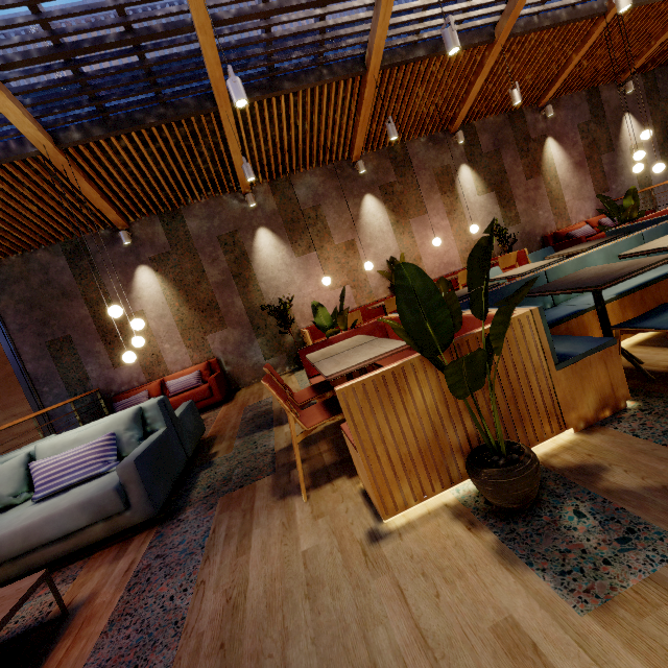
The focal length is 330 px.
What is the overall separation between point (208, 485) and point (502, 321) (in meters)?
2.96

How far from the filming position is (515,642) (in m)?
1.08

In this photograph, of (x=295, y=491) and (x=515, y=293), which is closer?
(x=515, y=293)

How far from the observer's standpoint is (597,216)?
29.3 feet

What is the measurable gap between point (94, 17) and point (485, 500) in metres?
33.4

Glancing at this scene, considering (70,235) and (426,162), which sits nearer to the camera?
(70,235)

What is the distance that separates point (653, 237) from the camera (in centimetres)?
343

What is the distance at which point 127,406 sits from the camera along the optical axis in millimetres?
6562

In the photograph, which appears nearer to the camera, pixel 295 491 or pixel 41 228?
pixel 295 491

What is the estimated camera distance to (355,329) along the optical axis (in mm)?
4113

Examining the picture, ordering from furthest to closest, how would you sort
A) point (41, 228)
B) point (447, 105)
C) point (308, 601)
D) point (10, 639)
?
point (447, 105), point (41, 228), point (10, 639), point (308, 601)

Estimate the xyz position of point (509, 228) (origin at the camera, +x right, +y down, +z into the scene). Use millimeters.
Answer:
(4644, -2798, 8820)

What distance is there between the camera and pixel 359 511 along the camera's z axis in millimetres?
1990

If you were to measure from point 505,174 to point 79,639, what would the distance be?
35.3ft

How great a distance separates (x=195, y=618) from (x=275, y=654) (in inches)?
22.2

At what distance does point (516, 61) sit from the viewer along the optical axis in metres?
7.11

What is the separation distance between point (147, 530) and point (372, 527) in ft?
6.50

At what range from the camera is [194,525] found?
251 cm

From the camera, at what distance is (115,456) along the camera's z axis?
3061 mm

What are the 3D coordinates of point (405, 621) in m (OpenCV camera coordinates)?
(0.27, 1.10, 1.27)

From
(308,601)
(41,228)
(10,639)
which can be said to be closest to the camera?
(308,601)

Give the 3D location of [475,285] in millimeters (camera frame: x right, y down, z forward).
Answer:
(667, -229, 1575)

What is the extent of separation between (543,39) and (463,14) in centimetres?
234
